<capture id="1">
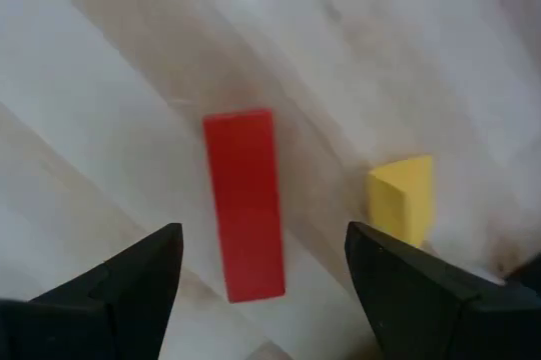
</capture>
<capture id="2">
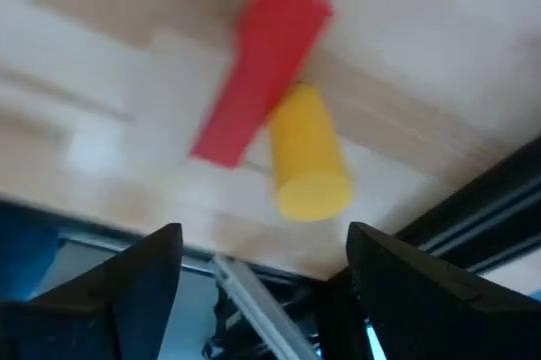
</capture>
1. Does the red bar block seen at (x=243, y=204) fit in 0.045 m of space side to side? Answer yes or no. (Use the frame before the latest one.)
yes
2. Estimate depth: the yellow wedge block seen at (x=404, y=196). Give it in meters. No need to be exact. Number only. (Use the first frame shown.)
0.13
